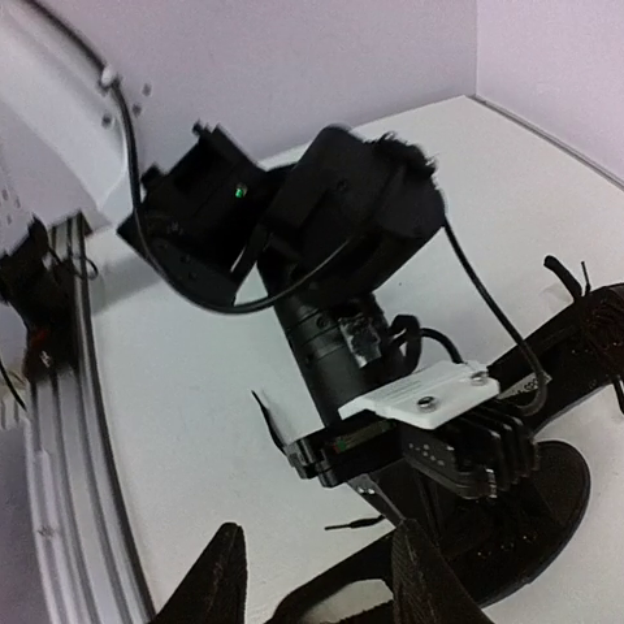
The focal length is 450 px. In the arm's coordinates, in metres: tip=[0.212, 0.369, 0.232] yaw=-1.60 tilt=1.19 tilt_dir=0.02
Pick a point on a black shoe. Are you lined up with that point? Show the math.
Black shoe: at (597, 343)
Going straight down, the gripper lands at: (362, 602)
Offset right in the picture ≈ 0.195 m
Offset up in the picture ≈ 0.158 m
Picture right, in the arm's axes = (cos(yaw), sin(yaw)) = (cos(-1.60), sin(-1.60)) = (-0.029, -1.000)
Picture up, in the arm's axes = (-sin(yaw), cos(yaw)) = (1.000, -0.029)
Move = offset right × picture right + offset up × picture up = 0.195 × (-0.029, -1.000) + 0.158 × (1.000, -0.029) = (0.152, -0.200) m
Target = tip + move = (0.212, 0.369) + (0.152, -0.200) = (0.364, 0.169) m
Distance to move = √(0.152² + (-0.200)²) = 0.251 m
Lined up (within 0.02 m)? 0.251 ≥ 0.02, so no
